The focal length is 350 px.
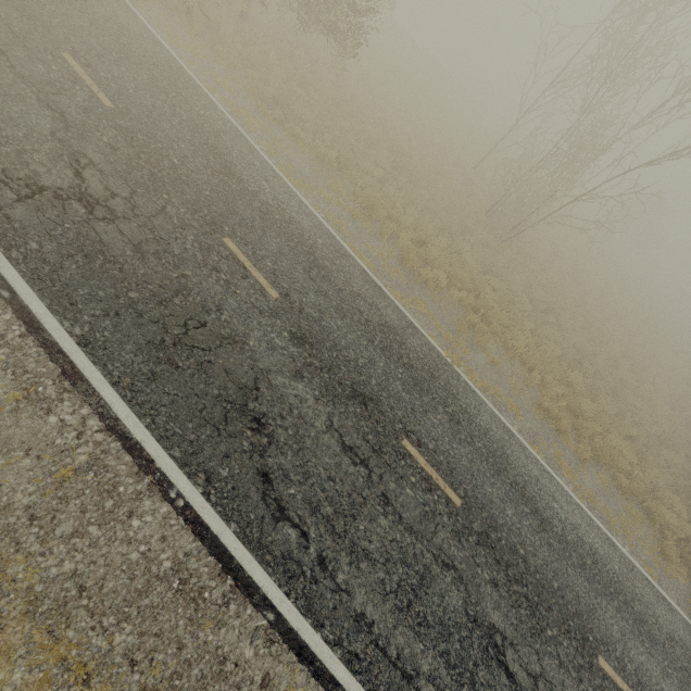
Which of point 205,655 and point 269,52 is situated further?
point 269,52

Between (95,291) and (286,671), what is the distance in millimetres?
6170

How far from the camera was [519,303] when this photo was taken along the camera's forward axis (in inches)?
597

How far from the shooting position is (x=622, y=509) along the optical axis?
11146 millimetres

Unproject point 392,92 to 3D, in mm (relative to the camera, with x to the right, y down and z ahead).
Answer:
(3164, -16897, 23271)

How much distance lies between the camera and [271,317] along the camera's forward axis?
283 inches

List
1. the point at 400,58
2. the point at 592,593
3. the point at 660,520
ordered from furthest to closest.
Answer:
1. the point at 400,58
2. the point at 660,520
3. the point at 592,593

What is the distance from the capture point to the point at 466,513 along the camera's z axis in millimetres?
7210

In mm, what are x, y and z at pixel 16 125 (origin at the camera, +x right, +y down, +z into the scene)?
(-6067, -4059, 6419)

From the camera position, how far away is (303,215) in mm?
9915

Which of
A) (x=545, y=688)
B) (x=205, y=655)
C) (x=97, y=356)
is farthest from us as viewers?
(x=545, y=688)

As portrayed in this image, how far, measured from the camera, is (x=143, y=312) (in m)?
5.85

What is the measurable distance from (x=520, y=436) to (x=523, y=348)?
3.70m

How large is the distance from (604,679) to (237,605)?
7601 millimetres

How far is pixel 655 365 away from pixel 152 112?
2891cm

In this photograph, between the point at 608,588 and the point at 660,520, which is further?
the point at 660,520

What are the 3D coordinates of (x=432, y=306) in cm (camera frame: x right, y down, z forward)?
(289, -127, 1150)

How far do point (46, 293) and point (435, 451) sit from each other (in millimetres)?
7599

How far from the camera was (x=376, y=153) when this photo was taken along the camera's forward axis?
15.0 metres

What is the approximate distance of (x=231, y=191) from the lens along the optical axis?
8658mm

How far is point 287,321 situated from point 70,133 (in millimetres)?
5679

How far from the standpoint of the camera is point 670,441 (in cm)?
1625
